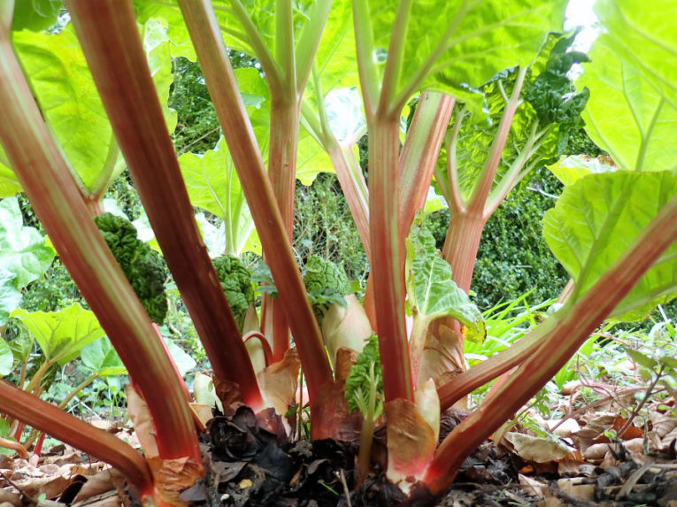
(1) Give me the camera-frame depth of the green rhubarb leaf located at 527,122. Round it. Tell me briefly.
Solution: Approximately 87 cm.
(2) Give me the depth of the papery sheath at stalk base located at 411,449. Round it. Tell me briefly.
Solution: Approximately 65 cm.
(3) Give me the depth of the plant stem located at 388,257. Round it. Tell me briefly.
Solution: Approximately 66 cm.
